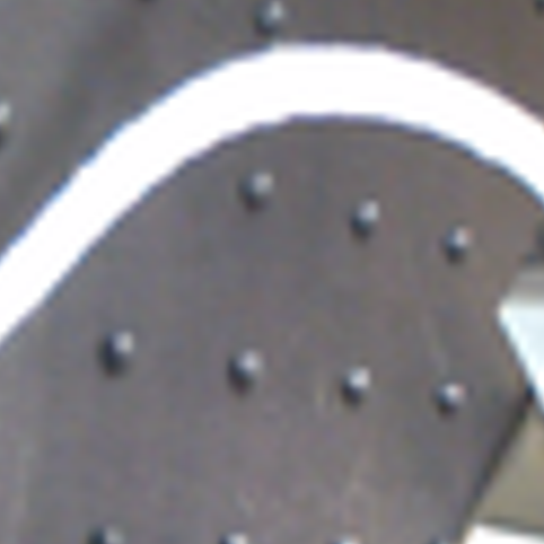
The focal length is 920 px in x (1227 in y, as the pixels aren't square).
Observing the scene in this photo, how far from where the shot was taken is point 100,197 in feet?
0.42

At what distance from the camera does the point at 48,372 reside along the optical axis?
0.15 meters

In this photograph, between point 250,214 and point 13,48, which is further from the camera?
point 250,214

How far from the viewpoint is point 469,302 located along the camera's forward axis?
19.6cm

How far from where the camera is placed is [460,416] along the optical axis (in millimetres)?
193

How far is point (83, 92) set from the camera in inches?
6.00

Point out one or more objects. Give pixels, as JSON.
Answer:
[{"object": "cable", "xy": [179, 127]}]

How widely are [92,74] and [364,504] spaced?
8.1 centimetres

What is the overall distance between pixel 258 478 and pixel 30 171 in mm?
58

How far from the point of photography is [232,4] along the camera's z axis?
0.17 meters

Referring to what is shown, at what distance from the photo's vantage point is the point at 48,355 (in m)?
0.15

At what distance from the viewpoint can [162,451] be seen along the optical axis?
157 mm

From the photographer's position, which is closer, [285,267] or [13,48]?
[13,48]

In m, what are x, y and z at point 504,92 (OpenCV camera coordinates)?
(0.053, -0.031, 0.204)

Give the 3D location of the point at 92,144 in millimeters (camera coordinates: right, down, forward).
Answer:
(-30, -16, 153)

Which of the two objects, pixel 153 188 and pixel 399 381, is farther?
pixel 399 381

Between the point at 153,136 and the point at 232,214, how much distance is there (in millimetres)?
42

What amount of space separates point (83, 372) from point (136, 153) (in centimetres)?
3.6
